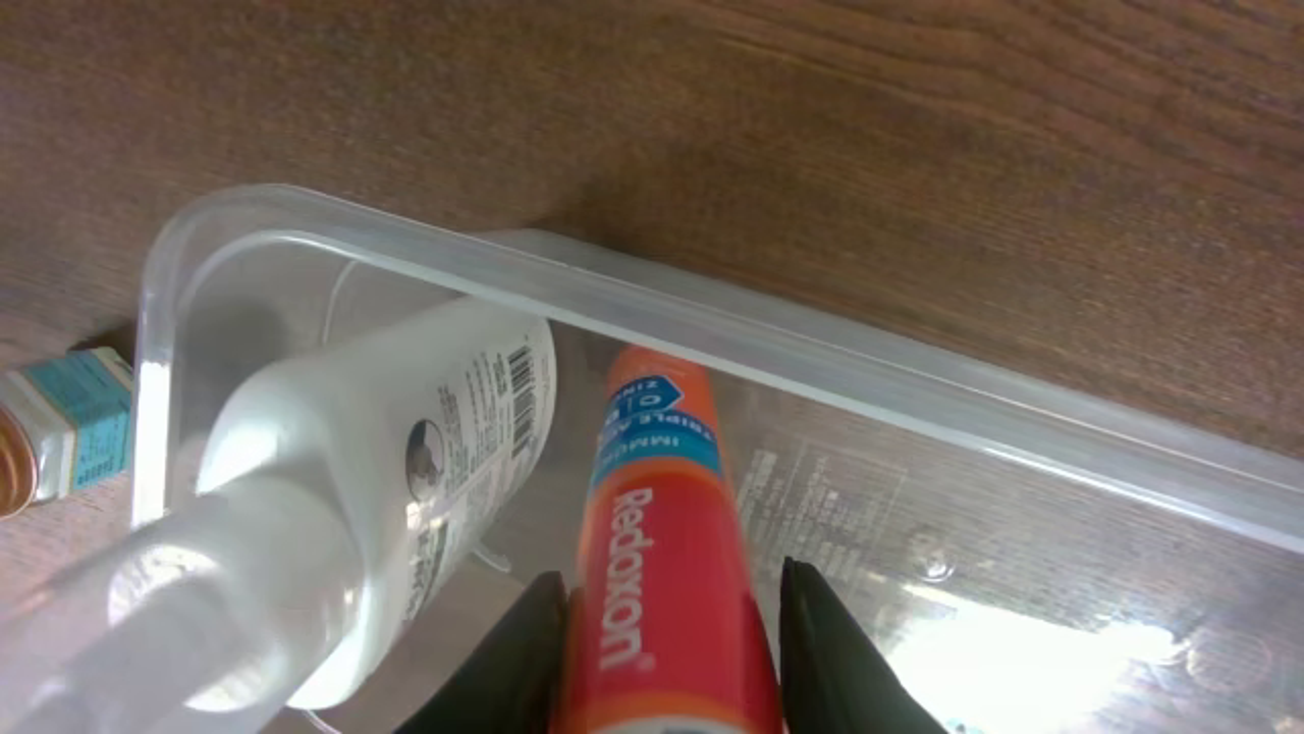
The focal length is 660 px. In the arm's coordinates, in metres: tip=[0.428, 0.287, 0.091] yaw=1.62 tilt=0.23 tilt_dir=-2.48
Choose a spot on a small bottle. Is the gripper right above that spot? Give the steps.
Small bottle: at (66, 396)
Going straight down, the gripper lands at: (644, 607)
Error right in the picture: about -0.180 m
Error up in the picture: about 0.002 m
Picture right, in the arm's axes = (cos(yaw), sin(yaw)) = (cos(1.62), sin(1.62)) = (-0.049, 0.999)
Picture up, in the arm's axes = (-sin(yaw), cos(yaw)) = (-0.999, -0.049)
Move = error right * picture right + error up * picture up = -0.180 * (-0.049, 0.999) + 0.002 * (-0.999, -0.049) = (0.007, -0.180) m
Goal = tip + move = (0.428, 0.287) + (0.007, -0.180) = (0.435, 0.107) m
Distance to move = sqrt(0.007^2 + (-0.180)^2) = 0.180 m
Lined up (within 0.02 m)? 0.180 >= 0.02, so no
